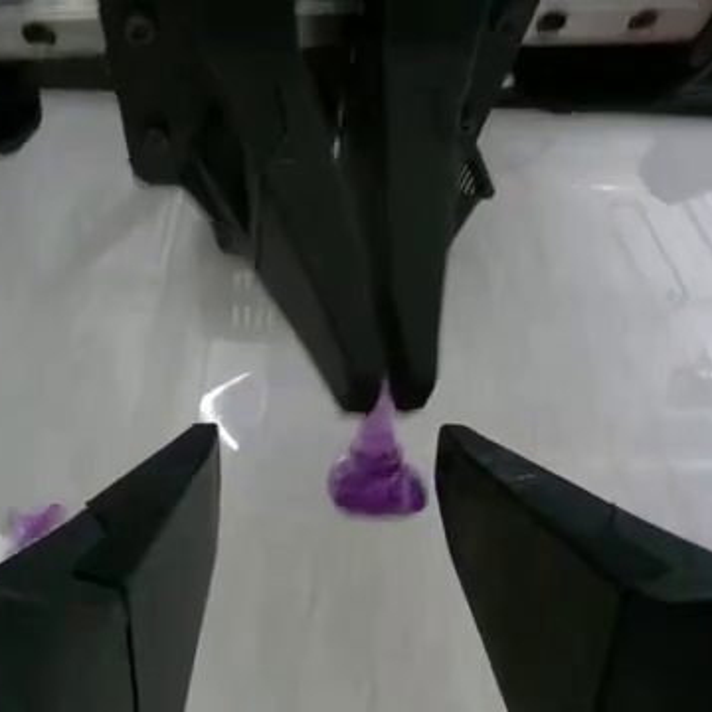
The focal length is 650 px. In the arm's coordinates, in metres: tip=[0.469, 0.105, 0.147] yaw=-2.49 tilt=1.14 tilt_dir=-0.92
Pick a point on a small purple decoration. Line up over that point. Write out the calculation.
Small purple decoration: pixel (376, 483)
Where the gripper would land: (346, 462)
Offset right in the picture ~ 0.003 m
Offset up in the picture ~ -0.009 m
Picture right, in the arm's axes = (cos(yaw), sin(yaw)) = (cos(-2.49), sin(-2.49)) = (-0.795, -0.606)
Picture up, in the arm's axes = (-sin(yaw), cos(yaw)) = (0.606, -0.795)
Move = offset right * picture right + offset up * picture up = 0.003 * (-0.795, -0.606) + (-0.009) * (0.606, -0.795) = (-0.008, 0.005) m
New position = tip + move = (0.469, 0.105) + (-0.008, 0.005) = (0.461, 0.110) m
Distance to move = sqrt((-0.008)**2 + 0.005**2) = 0.009 m
Lined up before moving (within 0.02 m)? 0.009 < 0.02, so yes
